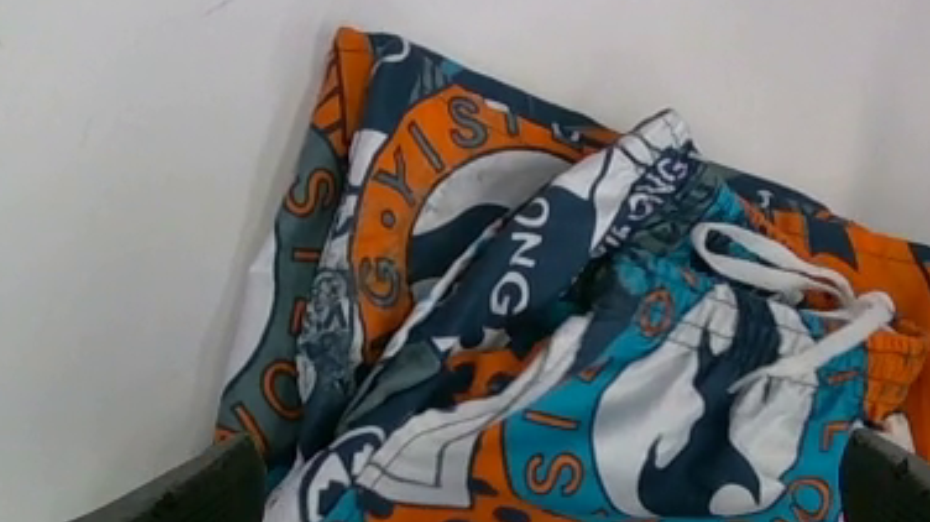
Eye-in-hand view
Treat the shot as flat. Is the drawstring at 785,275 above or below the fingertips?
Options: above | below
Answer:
above
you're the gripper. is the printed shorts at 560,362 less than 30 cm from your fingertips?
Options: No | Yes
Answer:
Yes
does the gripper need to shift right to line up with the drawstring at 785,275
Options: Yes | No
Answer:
Yes
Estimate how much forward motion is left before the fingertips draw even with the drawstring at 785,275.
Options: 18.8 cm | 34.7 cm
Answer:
18.8 cm
